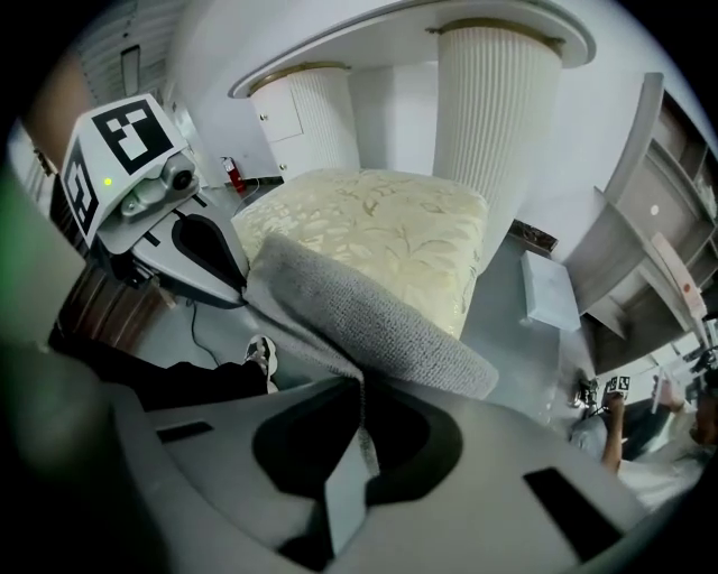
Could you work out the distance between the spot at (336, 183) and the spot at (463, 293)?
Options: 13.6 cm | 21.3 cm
21.3 cm
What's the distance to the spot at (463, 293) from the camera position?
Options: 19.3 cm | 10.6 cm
10.6 cm
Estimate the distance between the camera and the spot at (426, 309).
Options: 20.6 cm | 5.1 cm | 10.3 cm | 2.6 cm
10.3 cm
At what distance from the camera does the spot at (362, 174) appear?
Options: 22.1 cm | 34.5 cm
22.1 cm
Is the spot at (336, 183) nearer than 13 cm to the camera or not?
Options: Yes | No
No
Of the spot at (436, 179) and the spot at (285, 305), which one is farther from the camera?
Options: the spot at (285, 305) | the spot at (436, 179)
the spot at (436, 179)
